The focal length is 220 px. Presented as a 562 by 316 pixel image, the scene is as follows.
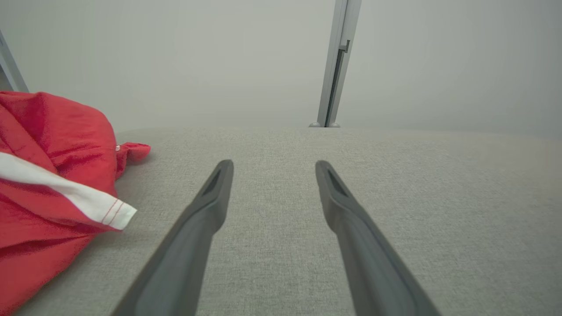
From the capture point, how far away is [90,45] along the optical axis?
60.2cm

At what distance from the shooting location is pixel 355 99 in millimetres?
707

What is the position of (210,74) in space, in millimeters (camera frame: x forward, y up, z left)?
(656, 240, 212)

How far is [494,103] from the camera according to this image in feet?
2.33

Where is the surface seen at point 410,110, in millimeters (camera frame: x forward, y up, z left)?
(727, 144, -446)

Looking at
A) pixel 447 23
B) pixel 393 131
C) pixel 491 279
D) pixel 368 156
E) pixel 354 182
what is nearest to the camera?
pixel 491 279

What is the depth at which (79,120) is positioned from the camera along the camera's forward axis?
0.21m

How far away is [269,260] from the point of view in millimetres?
188

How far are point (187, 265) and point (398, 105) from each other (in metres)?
0.81

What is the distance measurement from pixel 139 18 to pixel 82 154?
1.840ft

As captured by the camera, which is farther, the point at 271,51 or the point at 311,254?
the point at 271,51

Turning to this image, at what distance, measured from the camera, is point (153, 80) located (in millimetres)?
661

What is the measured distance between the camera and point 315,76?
2.174 ft

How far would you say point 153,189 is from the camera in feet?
0.85

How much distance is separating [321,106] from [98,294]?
0.68 m

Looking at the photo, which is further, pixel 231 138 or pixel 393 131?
pixel 393 131

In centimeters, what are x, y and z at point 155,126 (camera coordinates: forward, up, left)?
(74.5, 9.3, 43.3)

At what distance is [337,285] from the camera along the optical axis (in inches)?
6.79

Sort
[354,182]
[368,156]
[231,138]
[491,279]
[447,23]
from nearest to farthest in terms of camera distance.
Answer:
[491,279] → [354,182] → [368,156] → [231,138] → [447,23]

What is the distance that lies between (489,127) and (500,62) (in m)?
0.24

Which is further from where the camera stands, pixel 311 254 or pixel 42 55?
pixel 42 55

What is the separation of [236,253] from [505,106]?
1.01 metres

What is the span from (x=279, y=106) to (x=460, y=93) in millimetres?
602
